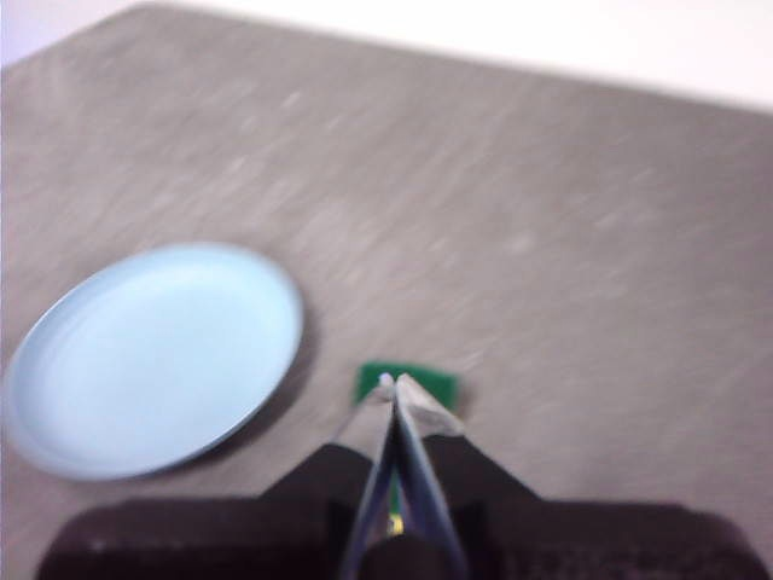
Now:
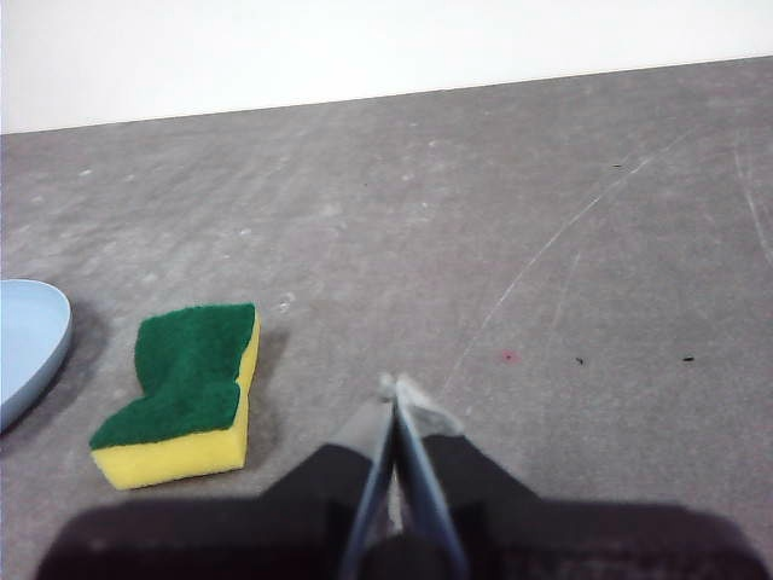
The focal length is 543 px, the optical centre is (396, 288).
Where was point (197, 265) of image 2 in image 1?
[394, 274]
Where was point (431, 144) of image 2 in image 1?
[640, 178]
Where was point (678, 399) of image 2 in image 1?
out of view
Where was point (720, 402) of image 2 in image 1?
out of view
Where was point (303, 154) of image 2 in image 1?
[503, 145]
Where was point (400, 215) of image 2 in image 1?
[592, 278]
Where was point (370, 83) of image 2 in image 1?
[588, 60]
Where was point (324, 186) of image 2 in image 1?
[520, 205]
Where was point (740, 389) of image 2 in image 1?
out of view
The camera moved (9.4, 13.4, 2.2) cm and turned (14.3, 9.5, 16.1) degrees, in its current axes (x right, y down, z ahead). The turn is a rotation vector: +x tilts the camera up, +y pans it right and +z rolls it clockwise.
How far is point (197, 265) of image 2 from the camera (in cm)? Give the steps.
Match in image 1: (394, 274)
Lens distortion: small
Without the rotation = (394, 274) rotated by (-14.3, -9.5, -16.1) degrees = (318, 425)
Shift in y = 425 - 265 = 160 px
Pixels from centre = 425 - 288 = 137 px
Depth = (focal length × move down - pixels from centre × move ahead) / shift = (543 × 13.4 - 137 × 2.2) / 160 = (7276.2 - 301.4) / 160 = 6974.8 / 160 = 43.6 cm
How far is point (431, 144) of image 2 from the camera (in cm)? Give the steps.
Match in image 1: (640, 178)
Lens distortion: small
Without the rotation = (640, 178) rotated by (-14.3, -9.5, -16.1) degrees = (516, 270)
Shift in y = 270 - 144 = 126 px
Pixels from centre = 270 - 288 = -18 px
Depth = (focal length × move down - pixels from centre × move ahead) / shift = (543 × 13.4 - (-18) × 2.2) / 126 = (7276.2 - (-39.6)) / 126 = 7315.8 / 126 = 58.1 cm
